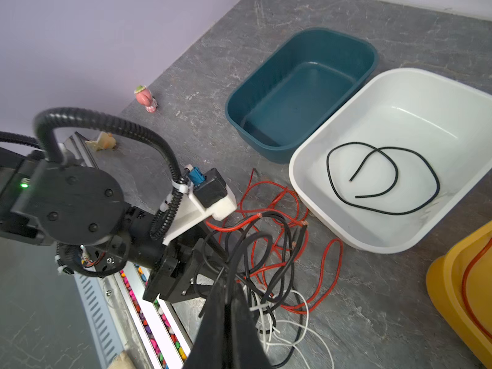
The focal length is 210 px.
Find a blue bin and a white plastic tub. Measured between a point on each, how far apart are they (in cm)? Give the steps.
Blue bin: at (317, 69), depth ≈ 42.4 cm
White plastic tub: at (416, 110), depth ≈ 32.0 cm
Difference across the image ≈ 15.3 cm
Depth difference = 42.4 - 32.0 = 10.4 cm
Total distance = √(difference across the image² + depth difference²) = √(15.3² + 10.4²) = 18.5 cm
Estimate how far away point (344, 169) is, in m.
0.329
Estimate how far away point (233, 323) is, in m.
0.064
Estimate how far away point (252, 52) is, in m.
0.516
